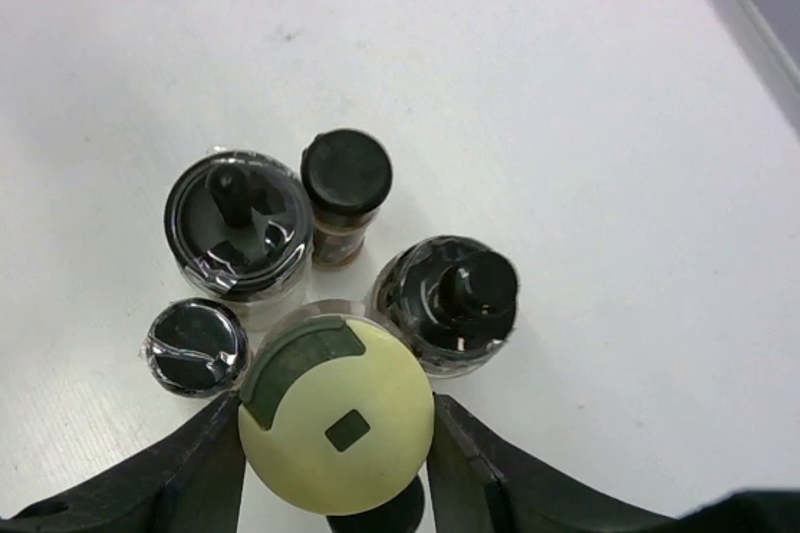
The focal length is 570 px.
(1) Tell me how wide the pale yellow cap at pixel (336, 434) is.
Solution: 1.8 in
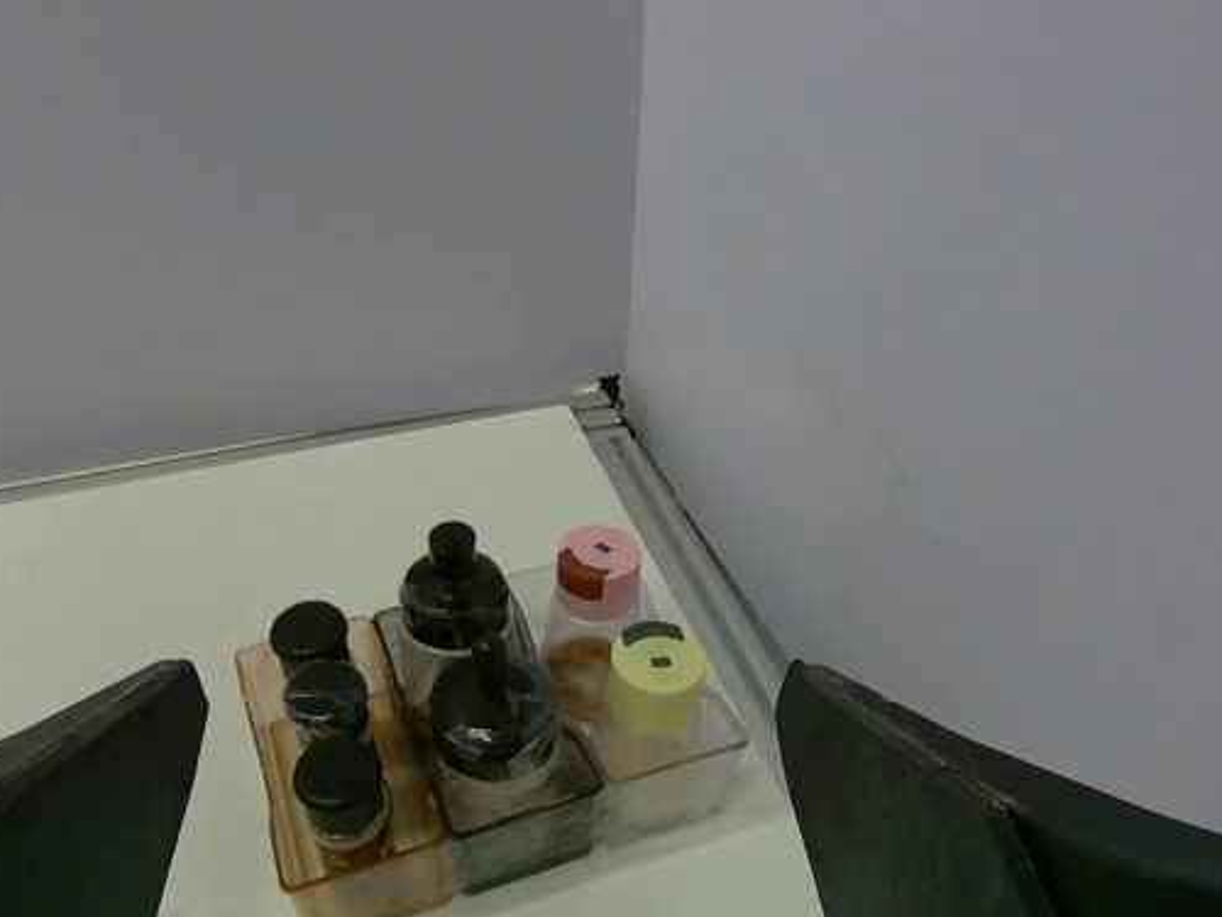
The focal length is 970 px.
(2) Tell me how wide the pale-yellow-capped bottle at pixel (656, 676) is.
Solution: 1.8 in
